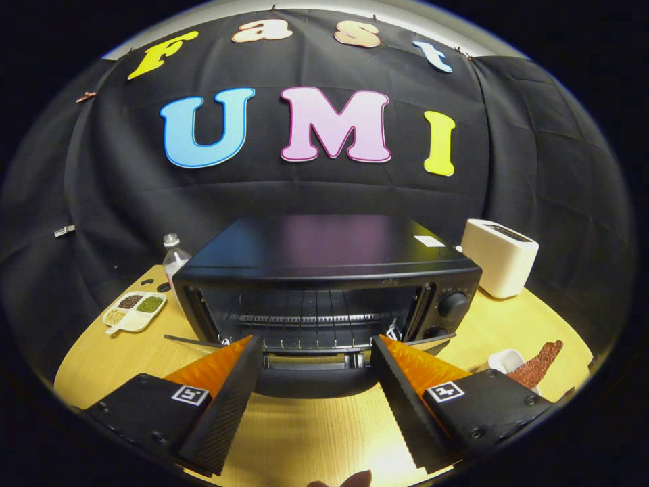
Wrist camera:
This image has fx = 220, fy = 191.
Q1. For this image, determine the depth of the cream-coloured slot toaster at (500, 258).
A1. about 39.5 centimetres

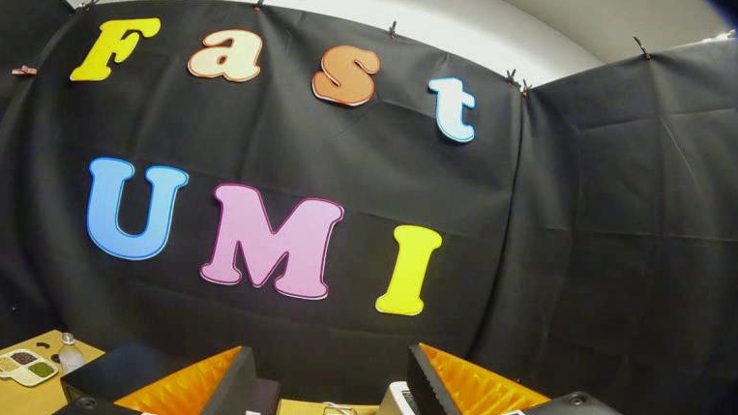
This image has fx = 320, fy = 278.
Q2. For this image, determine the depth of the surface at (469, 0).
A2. about 108.0 centimetres

